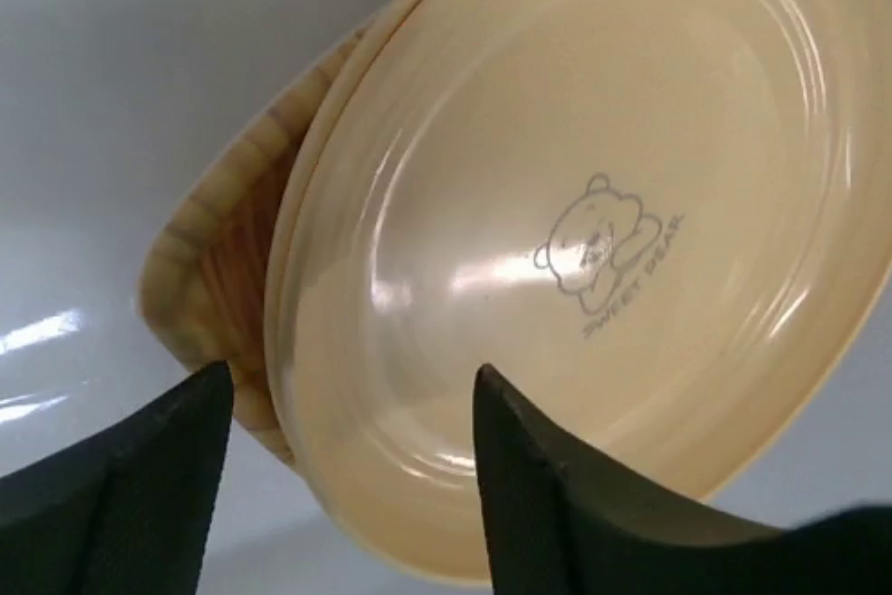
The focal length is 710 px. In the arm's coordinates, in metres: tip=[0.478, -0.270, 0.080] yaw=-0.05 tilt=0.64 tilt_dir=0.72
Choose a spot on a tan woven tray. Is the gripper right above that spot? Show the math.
Tan woven tray: at (218, 273)
Where the gripper would land: (316, 339)
Gap right in the image ≈ -0.021 m
Gap up in the image ≈ 0.020 m
Image right, in the arm's axes = (cos(yaw), sin(yaw)) = (cos(-0.05), sin(-0.05)) = (0.999, -0.050)
Image up, in the arm's axes = (-sin(yaw), cos(yaw)) = (0.050, 0.999)
Move = gap right · image right + gap up · image up = -0.021 · (0.999, -0.050) + 0.020 · (0.050, 0.999) = (-0.020, 0.021) m
New position = tip + move = (0.478, -0.270) + (-0.020, 0.021) = (0.458, -0.249) m
Length of the move = √((-0.020)² + 0.021²) = 0.029 m
Lined up (within 0.02 m)? 0.029 ≥ 0.02, so no
